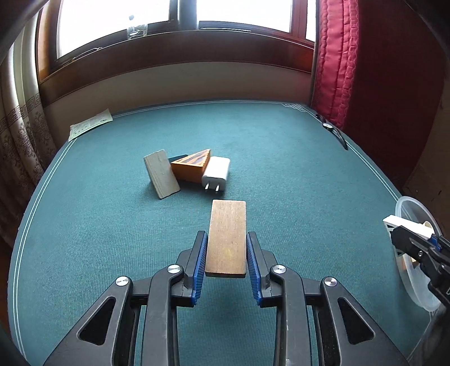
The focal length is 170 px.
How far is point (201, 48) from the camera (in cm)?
39.4
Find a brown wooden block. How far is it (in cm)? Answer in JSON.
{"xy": [227, 248], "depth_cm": 11.0}
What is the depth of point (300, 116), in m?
0.437
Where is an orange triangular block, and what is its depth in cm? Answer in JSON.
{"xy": [189, 168], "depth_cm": 21.3}
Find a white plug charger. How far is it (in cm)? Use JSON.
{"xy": [216, 172], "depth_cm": 21.6}
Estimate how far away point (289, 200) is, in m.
0.218
